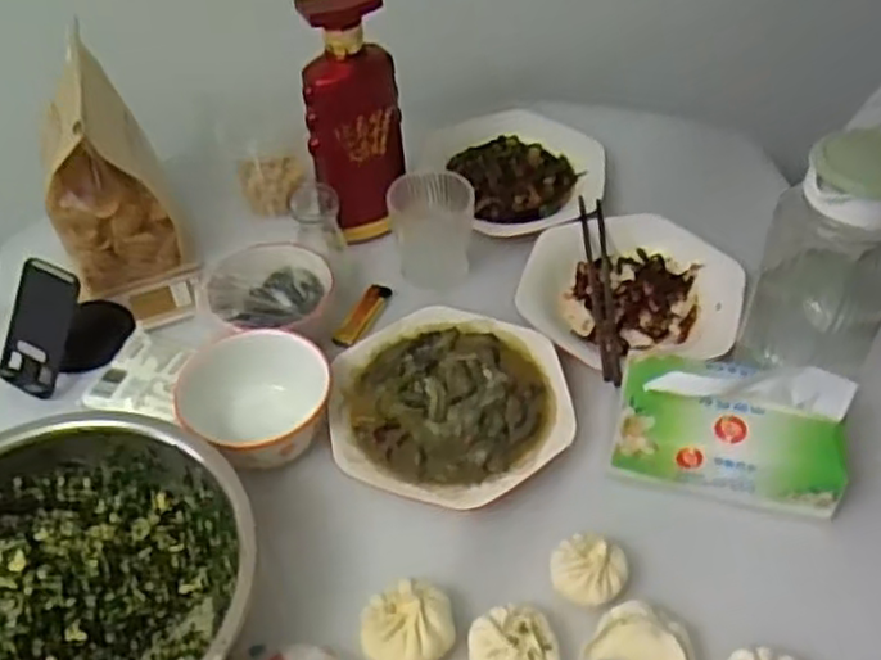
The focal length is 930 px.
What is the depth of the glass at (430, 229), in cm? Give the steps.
Opposite edges: (435, 170), (435, 290)
Actual size: about 11.8 cm
Size in the image = 290 - 170 = 120 px
Distance = focal length * actual size / size in the image = 930 * 11.8 / 120 = 91.5 cm
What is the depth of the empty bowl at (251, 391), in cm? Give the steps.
Opposite edges: (173, 398), (328, 398)
Actual size: about 12.7 cm
Size in the image = 328 - 173 = 155 px
Distance = focal length * actual size / size in the image = 930 * 12.7 / 155 = 76.2 cm
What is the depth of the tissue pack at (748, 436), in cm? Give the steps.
Opposite edges: (619, 411), (846, 448)
Actual size: about 17.8 cm
Size in the image = sqrt((846 - 619)^2 + (448 - 411)^2) = 230 px
Distance = focal length * actual size / size in the image = 930 * 17.8 / 230 = 72.0 cm
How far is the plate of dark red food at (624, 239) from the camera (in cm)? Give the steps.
Opposite edges: (513, 300), (746, 277)
Actual size: about 22.0 cm
Size in the image = sqrt((746 - 513)^2 + (300 - 277)^2) = 234 px
Distance = focal length * actual size / size in the image = 930 * 22.0 / 234 = 87.4 cm
